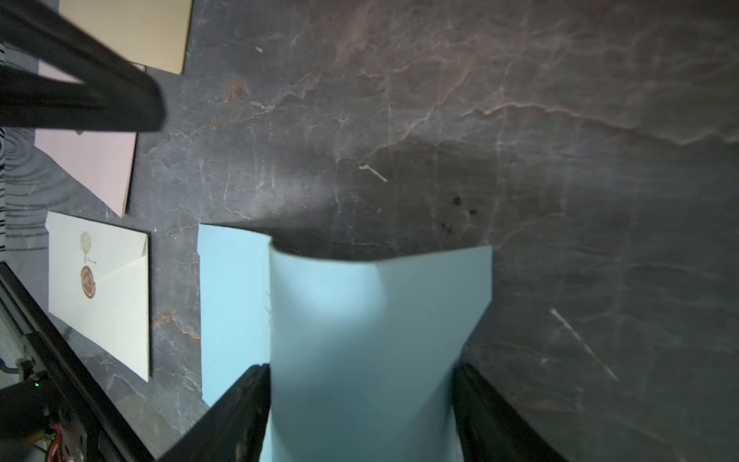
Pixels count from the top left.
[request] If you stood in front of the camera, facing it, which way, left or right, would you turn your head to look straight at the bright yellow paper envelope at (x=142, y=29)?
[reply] right
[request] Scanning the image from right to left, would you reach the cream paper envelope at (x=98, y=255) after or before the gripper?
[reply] after
